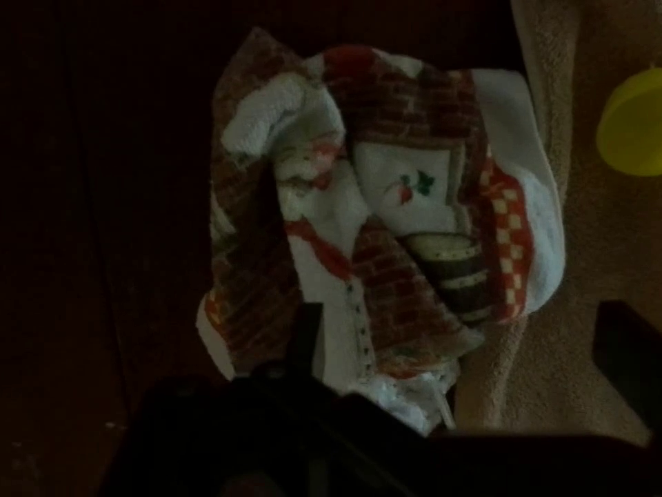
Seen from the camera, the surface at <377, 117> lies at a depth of 0.23 m.
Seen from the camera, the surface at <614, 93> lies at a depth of 0.27 m.
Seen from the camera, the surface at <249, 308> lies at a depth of 0.23 m.
